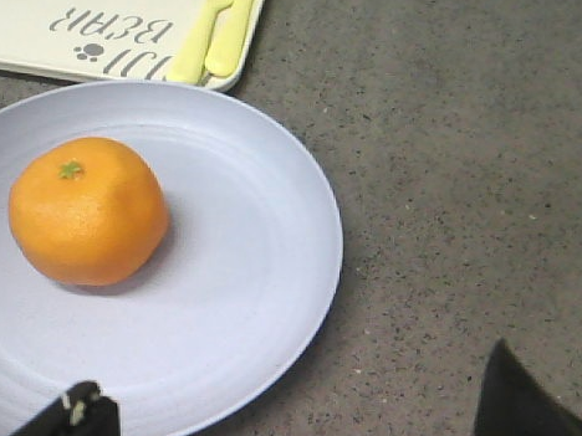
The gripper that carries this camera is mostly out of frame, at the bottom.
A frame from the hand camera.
Question for the scene: gripper goes 10 cm ahead in its facing direction — is the plate at (x=225, y=281) still beyond it? Return a boolean.
Answer: true
How far is the tray at (x=14, y=11) beyond where the jaws currently end, along the gripper axis?
Answer: 38.8 cm
How far is the tray at (x=14, y=11) displaced sideways from the gripper fingers?
Answer: left 20.3 cm
What's the camera depth reading for the orange at (x=88, y=211)?
Answer: 28.1 cm
is it lined up with the orange at (x=88, y=211) within 4 cm or not
Return a boolean.
Answer: false
Is the gripper currently to the right of the plate at (x=225, y=281), so that it must move left? Return a boolean.
Answer: true
